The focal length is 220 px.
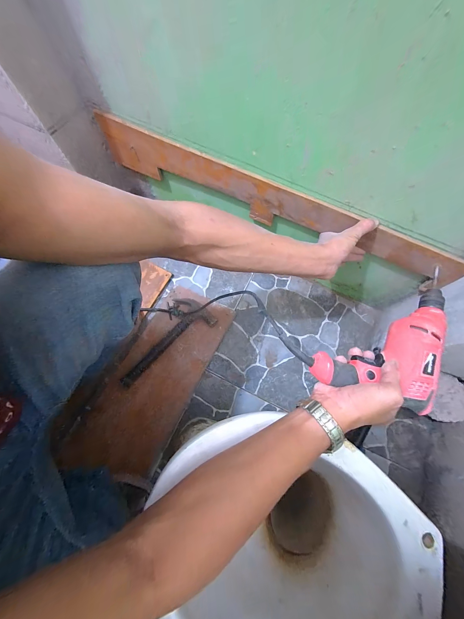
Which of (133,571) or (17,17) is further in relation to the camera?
(17,17)

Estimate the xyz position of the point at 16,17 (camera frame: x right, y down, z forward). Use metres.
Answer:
(-0.395, -0.536, 0.406)

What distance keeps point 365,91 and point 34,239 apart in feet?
1.327

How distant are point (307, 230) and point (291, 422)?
39.6 centimetres

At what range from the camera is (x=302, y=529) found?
0.394 m

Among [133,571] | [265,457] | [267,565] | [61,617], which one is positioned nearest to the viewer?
[61,617]

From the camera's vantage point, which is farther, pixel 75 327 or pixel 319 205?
pixel 319 205

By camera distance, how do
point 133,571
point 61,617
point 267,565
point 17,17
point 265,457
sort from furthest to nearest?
point 17,17, point 267,565, point 265,457, point 133,571, point 61,617

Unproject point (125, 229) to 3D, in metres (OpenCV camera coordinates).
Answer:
(-0.111, -0.084, 0.233)

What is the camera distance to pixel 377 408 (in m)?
0.270

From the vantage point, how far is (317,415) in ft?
0.909

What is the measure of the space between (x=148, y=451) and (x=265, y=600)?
0.336 meters

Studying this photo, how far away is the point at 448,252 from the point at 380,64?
0.315m

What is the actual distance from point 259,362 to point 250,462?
34.7 cm

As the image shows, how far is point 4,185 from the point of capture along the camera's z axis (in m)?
0.153

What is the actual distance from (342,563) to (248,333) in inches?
17.41

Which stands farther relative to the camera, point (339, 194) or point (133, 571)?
point (339, 194)

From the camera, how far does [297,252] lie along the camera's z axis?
366 millimetres

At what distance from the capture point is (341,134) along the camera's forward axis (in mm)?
321

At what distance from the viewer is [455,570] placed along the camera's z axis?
1.359ft

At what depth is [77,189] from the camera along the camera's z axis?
0.200m

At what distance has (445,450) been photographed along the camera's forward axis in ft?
1.561

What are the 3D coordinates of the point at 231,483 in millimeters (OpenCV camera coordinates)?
(-1, 190, 246)
